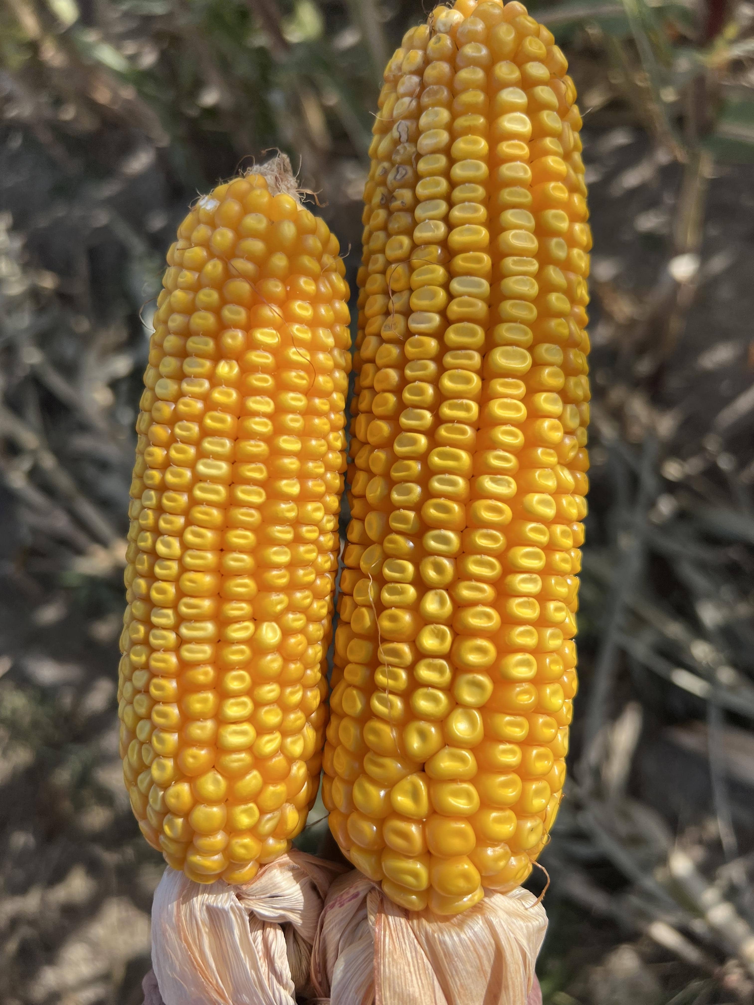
How wide is the corn cob at pixel (234, 530) where the fingers would close on it in centimetres? Answer: Around 4.7 cm, I'd say.
Before I go further, how long is the corn cob at pixel (234, 530) in centimetres? Answer: around 17.0 cm
Give the depth of the corn cob at pixel (234, 530) relative to the camera. (in centimetres) Answer: Its depth is about 16.1 cm.
